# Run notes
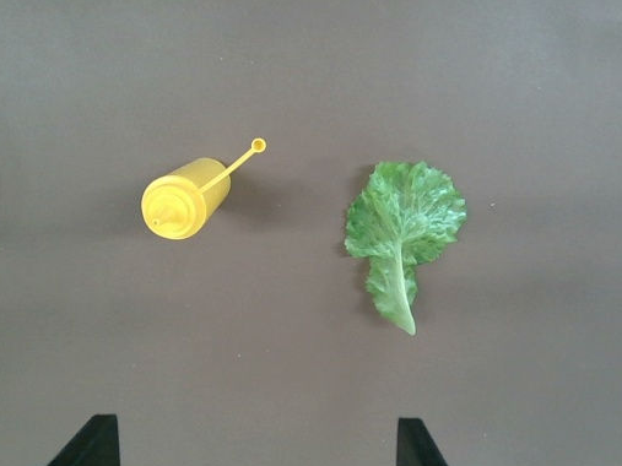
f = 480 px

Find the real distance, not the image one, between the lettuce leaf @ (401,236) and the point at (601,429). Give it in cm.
approx. 36.2 cm
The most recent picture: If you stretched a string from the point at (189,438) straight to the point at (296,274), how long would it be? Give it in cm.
approx. 24.6 cm
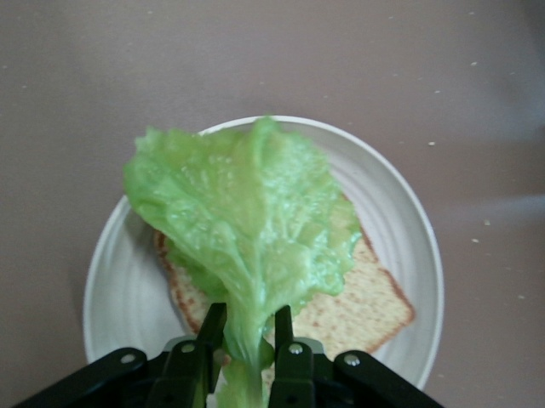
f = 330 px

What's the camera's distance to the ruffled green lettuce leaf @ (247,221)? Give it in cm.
approx. 13.7 cm
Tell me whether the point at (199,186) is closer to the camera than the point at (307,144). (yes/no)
yes
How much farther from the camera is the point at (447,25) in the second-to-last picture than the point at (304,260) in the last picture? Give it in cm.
30.6 cm
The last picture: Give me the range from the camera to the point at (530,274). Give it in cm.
approx. 27.0 cm
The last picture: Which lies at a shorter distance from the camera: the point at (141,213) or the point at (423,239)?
the point at (141,213)
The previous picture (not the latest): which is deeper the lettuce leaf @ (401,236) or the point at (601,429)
the point at (601,429)
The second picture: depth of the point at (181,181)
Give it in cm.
approx. 13.8 cm
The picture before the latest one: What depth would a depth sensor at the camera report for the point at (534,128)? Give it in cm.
approx. 47.4 cm
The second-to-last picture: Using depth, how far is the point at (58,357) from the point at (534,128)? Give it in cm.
approx. 56.1 cm
